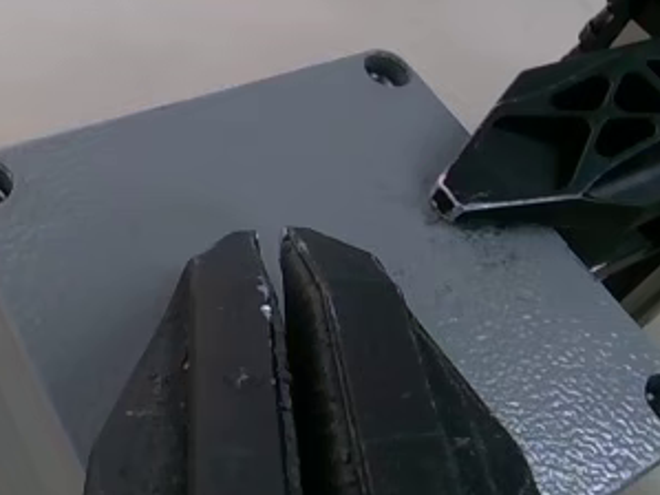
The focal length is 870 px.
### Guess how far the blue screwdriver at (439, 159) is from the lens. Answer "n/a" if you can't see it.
n/a

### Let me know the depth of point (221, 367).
7.0 cm.

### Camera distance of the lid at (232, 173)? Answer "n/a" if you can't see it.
11.6 cm.

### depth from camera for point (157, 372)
7.4 cm.

